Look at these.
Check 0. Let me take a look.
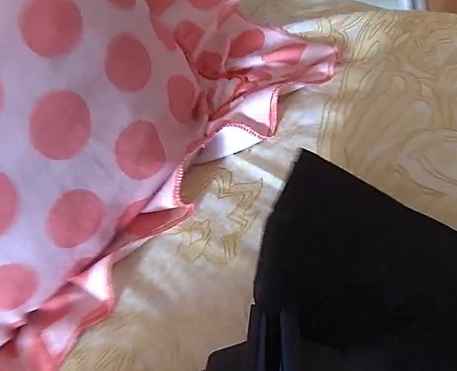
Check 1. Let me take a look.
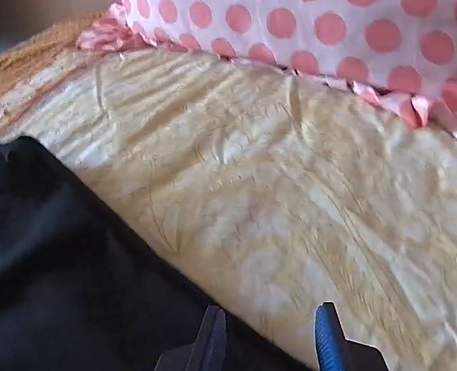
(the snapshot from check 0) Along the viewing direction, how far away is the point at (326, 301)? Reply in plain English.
The camera is 12.5 cm from the point at (326, 301).
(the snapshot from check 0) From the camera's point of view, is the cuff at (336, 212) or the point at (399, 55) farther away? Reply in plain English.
the point at (399, 55)
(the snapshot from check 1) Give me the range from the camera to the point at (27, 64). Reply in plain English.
Its depth is about 45.7 cm.
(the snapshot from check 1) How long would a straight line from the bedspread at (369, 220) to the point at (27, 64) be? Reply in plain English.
46.9 cm or so.
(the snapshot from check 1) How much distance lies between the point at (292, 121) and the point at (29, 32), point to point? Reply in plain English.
Around 81.5 cm, point to point.
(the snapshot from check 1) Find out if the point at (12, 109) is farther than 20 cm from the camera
Yep.
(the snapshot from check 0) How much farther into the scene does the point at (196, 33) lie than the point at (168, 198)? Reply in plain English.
Approximately 5.0 cm.
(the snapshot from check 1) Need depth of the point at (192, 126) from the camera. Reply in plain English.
Around 29.4 cm.
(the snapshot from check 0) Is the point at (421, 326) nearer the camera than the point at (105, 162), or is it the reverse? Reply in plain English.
The point at (421, 326) is closer to the camera.
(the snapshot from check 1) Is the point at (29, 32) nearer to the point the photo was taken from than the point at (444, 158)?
Nope.
